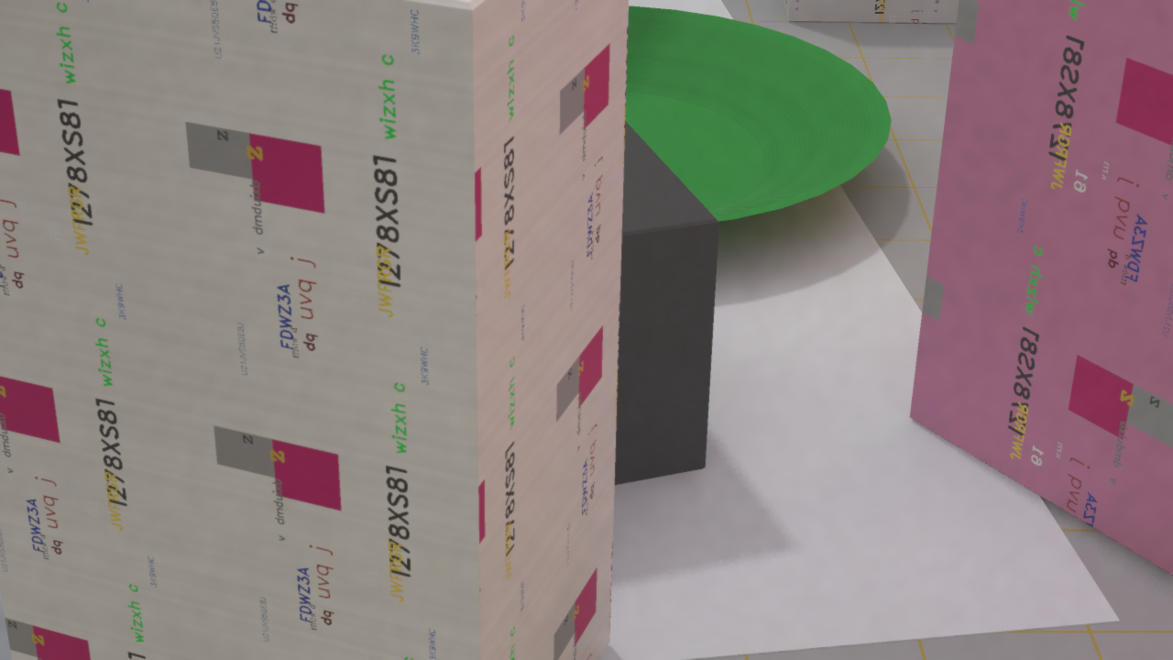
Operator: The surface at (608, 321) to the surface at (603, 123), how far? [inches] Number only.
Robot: 1.6
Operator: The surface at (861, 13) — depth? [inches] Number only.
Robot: 28.1
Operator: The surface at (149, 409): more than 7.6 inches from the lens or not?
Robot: yes
